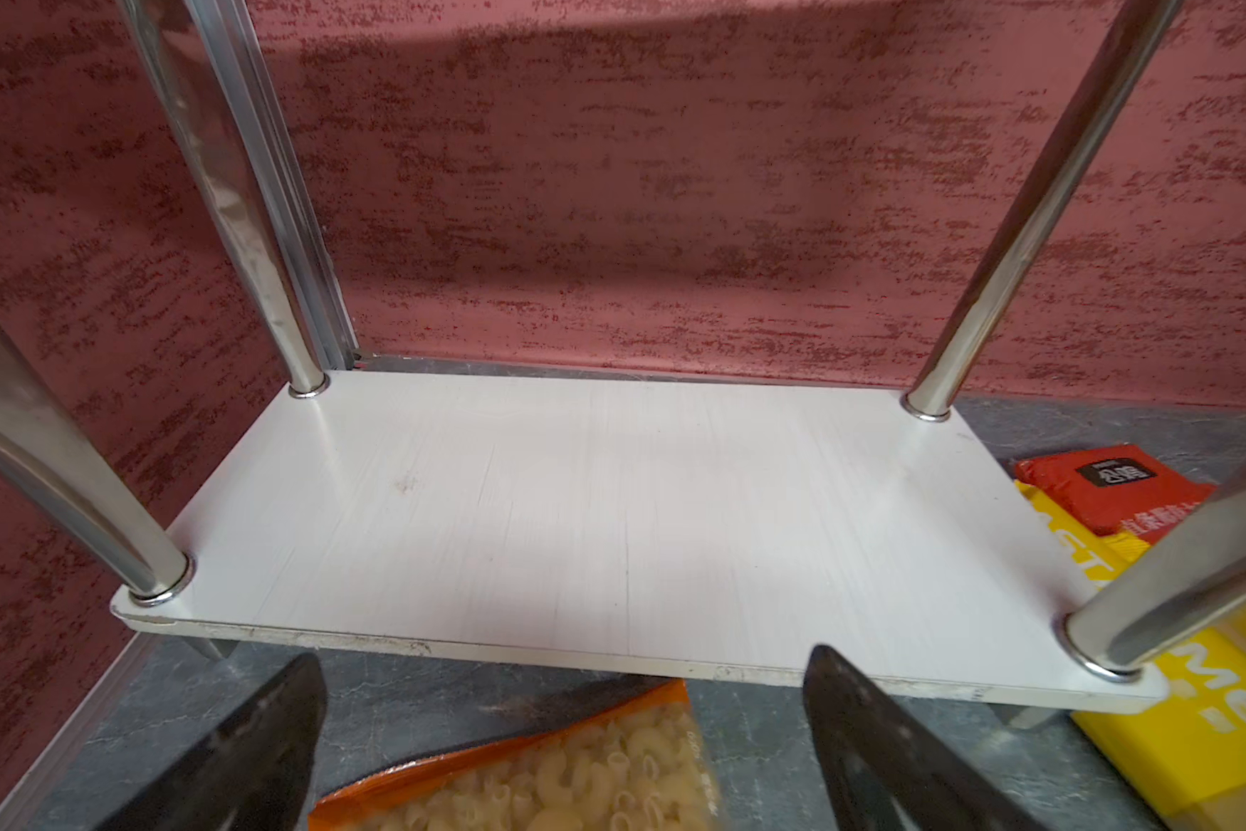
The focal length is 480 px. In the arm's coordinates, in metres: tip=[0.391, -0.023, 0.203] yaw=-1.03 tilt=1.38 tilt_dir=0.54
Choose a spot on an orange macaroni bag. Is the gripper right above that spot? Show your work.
Orange macaroni bag: pixel (552, 776)
Going straight down, the gripper lands: below the picture
Offset right in the picture ≈ -0.005 m
Offset up in the picture ≈ 0.030 m
Picture right, in the arm's axes = (cos(yaw), sin(yaw)) = (cos(-1.03), sin(-1.03)) = (0.515, -0.857)
Picture up, in the arm's axes = (-sin(yaw), cos(yaw)) = (0.857, 0.515)
Move = offset right × picture right + offset up × picture up = -0.005 × (0.515, -0.857) + 0.030 × (0.857, 0.515) = (0.023, 0.020) m
New position = tip + move = (0.391, -0.023) + (0.023, 0.020) = (0.414, -0.003) m
Distance to move = √(0.023² + 0.020²) = 0.030 m
Lined up (within 0.02 m)? 0.030 ≥ 0.02, so no
